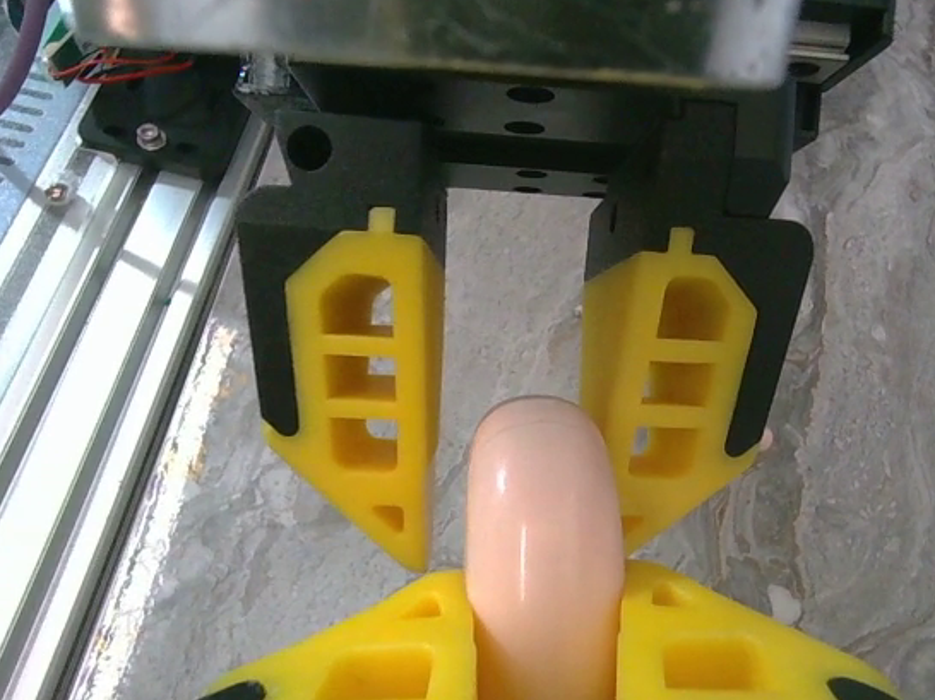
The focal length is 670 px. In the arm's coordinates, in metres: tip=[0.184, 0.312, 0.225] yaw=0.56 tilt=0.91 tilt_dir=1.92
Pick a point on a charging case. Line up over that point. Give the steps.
Charging case: pixel (538, 492)
Going straight down, the gripper lands at: (544, 608)
Error right in the picture ≈ -0.006 m
Error up in the picture ≈ 0.012 m
Picture right, in the arm's axes = (cos(yaw), sin(yaw)) = (cos(0.56), sin(0.56)) = (0.847, 0.531)
Picture up, in the arm's axes = (-sin(yaw), cos(yaw)) = (-0.531, 0.847)
Move = error right * picture right + error up * picture up = -0.006 * (0.847, 0.531) + 0.012 * (-0.531, 0.847) = (-0.011, 0.007) m
Goal = tip + move = (0.184, 0.312) + (-0.011, 0.007) = (0.173, 0.319) m
Distance to move = sqrt((-0.011)^2 + 0.007^2) = 0.013 m
Lined up before moving (within 0.02 m)? 0.013 < 0.02, so yes
